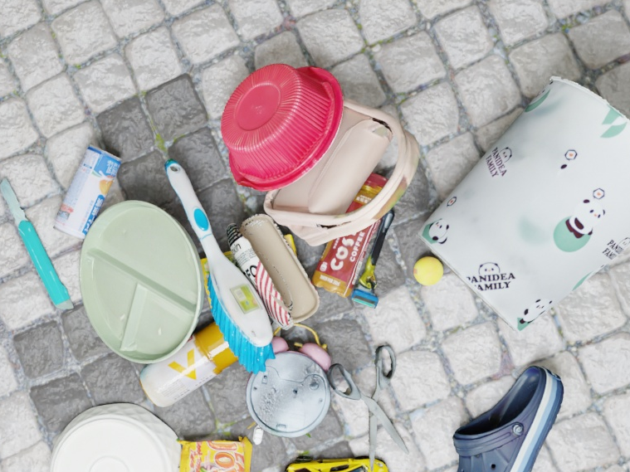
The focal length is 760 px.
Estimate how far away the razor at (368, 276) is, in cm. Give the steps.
Edge pixels: (390, 210), (371, 307)
Actual size parallel to the image plane ≈ 14.0 cm
Apparent size = √((390 - 371)² + (307 - 210)²) = 99 px
Depth = focal length × actual size / apparent size = 760 × 14.0 / 99 = 107.5 cm
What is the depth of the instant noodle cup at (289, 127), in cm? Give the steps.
Edge pixels: (280, 63), (280, 189)
Actual size parallel to the image plane ≈ 16.9 cm
Apparent size = 189 - 63 = 126 px
Depth = focal length × actual size / apparent size = 760 × 16.9 / 126 = 101.9 cm
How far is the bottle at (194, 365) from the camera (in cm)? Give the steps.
Edge pixels: (146, 395), (225, 341)
Actual size parallel to the image plane ≈ 13.6 cm
Apparent size = √((225 - 146)² + (395 - 341)²) = 96 px
Depth = focal length × actual size / apparent size = 760 × 13.6 / 96 = 107.7 cm
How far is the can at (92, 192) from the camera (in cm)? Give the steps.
Edge pixels: (107, 151), (67, 233)
Actual size parallel to the image plane ≈ 13.4 cm
Apparent size = √((107 - 67)² + (233 - 151)²) = 91 px
Depth = focal length × actual size / apparent size = 760 × 13.4 / 91 = 111.9 cm
